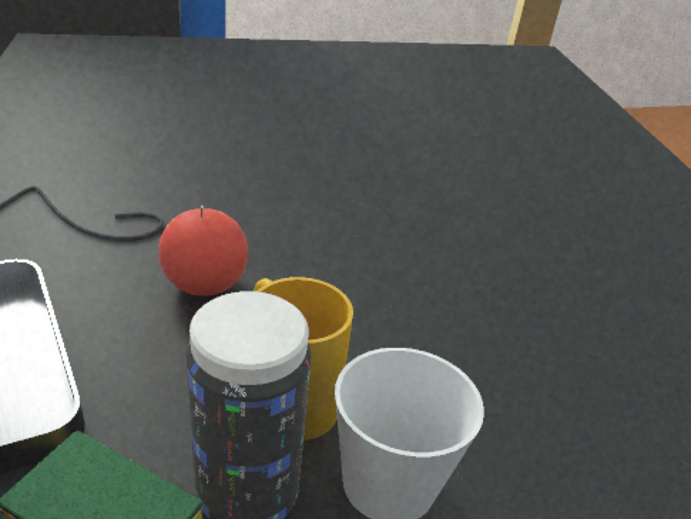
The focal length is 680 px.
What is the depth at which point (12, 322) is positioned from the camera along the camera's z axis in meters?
0.557

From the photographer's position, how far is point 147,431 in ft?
1.581

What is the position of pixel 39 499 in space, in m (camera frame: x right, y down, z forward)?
(-0.189, 0.148, 0.394)

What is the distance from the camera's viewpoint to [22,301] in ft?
1.906

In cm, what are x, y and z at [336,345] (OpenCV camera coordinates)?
(-0.6, 5.8, 45.1)

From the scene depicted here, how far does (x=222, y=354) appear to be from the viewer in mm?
344

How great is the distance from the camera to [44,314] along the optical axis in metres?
0.570

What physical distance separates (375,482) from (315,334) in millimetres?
139

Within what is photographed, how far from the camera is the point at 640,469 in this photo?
1.659 ft

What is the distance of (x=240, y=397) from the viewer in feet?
1.140

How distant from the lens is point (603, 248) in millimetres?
752

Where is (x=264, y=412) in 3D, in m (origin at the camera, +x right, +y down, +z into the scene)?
(-0.044, 0.082, 0.357)

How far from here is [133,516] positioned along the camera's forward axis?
0.393 meters
